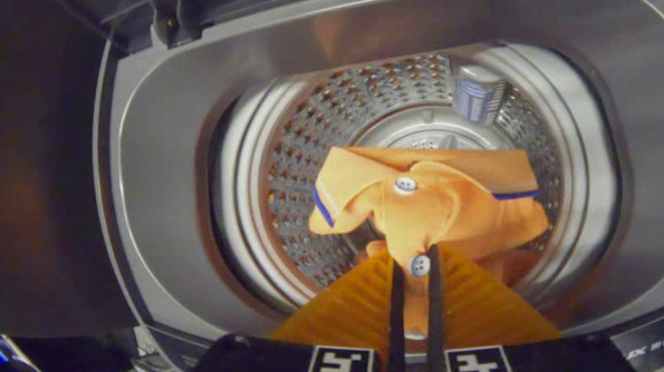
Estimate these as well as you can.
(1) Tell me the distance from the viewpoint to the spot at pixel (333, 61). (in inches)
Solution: It's 7.7 inches away.
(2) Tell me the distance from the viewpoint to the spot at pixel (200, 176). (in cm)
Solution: The depth is 23.2 centimetres.
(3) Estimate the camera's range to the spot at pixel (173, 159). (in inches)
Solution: The spot at pixel (173, 159) sits about 8.6 inches away.
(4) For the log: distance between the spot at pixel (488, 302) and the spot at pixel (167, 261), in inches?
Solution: Around 6.9 inches.
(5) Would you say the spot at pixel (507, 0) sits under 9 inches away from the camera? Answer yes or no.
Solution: yes
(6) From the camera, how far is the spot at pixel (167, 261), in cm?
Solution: The depth is 20.2 centimetres.
